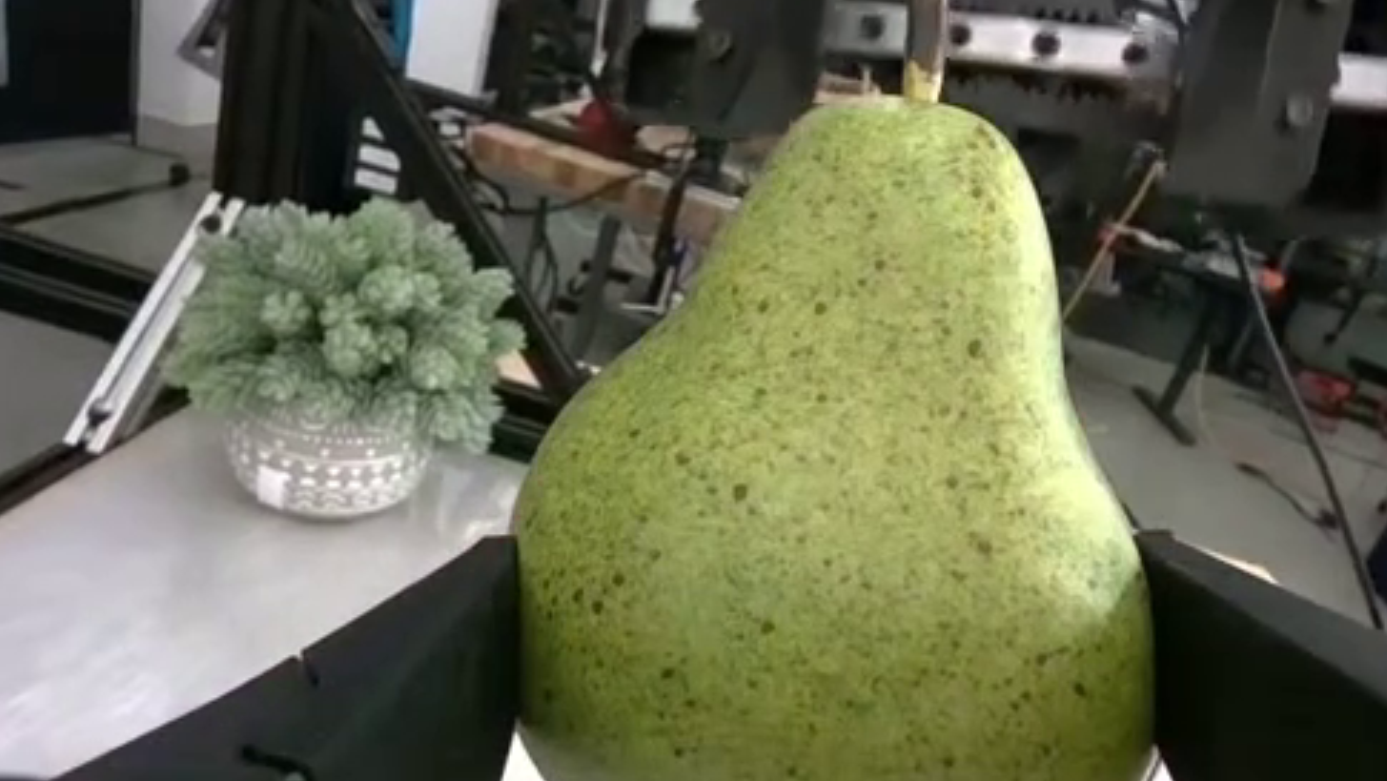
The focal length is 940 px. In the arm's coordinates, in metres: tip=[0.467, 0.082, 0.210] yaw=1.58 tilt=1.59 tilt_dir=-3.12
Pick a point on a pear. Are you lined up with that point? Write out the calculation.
Pear: pixel (836, 504)
Spot straight below the gripper: (848, 586)
Offset right in the image ≈ -0.009 m
Offset up in the image ≈ -0.017 m, after correcting for the viewing angle (in raw pixels, the point is above the landing spot)
Image right, in the arm's axes = (cos(yaw), sin(yaw)) = (cos(1.58), sin(1.58)) = (-0.009, 1.000)
Image up, in the arm's axes = (-sin(yaw), cos(yaw)) = (-1.000, -0.009)
Move = offset right × image right + offset up × image up = -0.009 × (-0.009, 1.000) + (-0.017) × (-1.000, -0.009) = (0.017, -0.009) m
Target = tip + move = (0.467, 0.082) + (0.017, -0.009) = (0.484, 0.073) m
Length of the move = √(0.017² + (-0.009)²) = 0.019 m
Lined up (within 0.02 m)? 0.019 < 0.02, so yes
